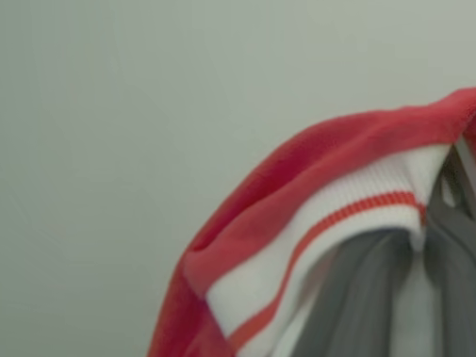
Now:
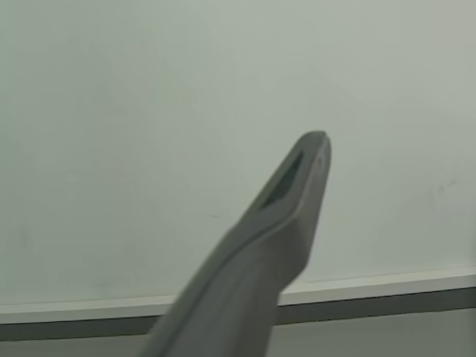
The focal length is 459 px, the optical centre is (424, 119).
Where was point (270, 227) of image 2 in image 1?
on the gripper
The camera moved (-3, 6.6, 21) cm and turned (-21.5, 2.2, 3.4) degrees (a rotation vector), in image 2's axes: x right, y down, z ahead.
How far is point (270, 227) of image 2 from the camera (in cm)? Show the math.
Same point in image 1: it moves with the camera, so can't triangulate
Depth ≈ 8.0 cm
